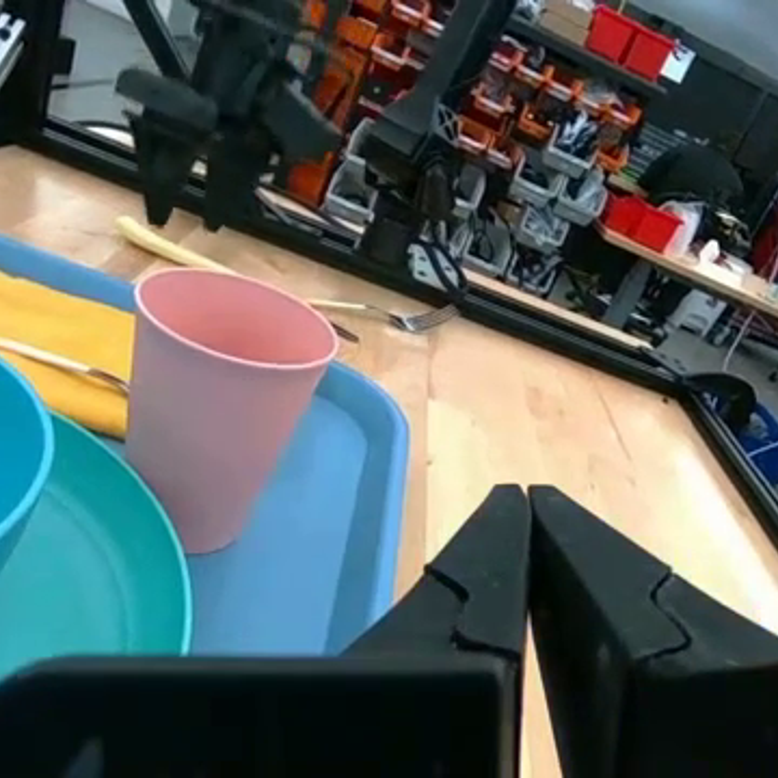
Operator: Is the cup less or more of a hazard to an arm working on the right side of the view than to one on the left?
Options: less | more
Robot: less
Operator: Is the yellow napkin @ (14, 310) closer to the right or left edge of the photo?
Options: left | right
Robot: left
